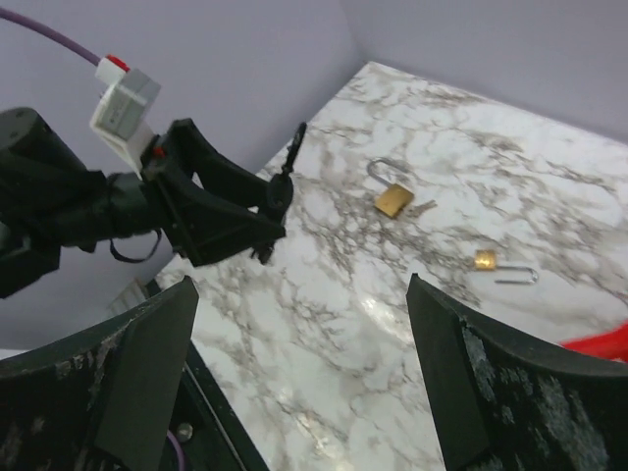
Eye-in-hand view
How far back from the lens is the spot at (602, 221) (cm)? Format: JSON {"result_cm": 53}
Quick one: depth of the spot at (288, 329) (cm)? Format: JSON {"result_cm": 65}
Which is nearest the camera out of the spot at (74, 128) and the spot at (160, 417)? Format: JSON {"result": "spot at (160, 417)"}
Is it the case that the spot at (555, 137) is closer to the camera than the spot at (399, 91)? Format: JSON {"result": true}
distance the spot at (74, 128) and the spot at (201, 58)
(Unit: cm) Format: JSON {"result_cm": 25}
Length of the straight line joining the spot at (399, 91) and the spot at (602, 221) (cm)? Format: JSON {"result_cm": 46}
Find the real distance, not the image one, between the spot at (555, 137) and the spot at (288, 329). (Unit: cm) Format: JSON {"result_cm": 54}
